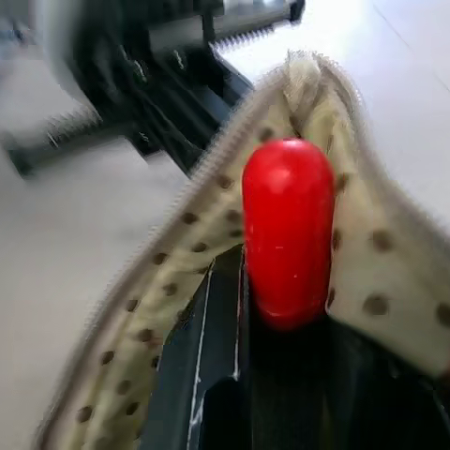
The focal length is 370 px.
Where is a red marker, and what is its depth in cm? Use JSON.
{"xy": [287, 175], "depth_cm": 6.2}
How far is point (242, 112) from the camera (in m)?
0.078
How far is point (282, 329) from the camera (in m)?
0.072
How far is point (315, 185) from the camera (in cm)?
6.2
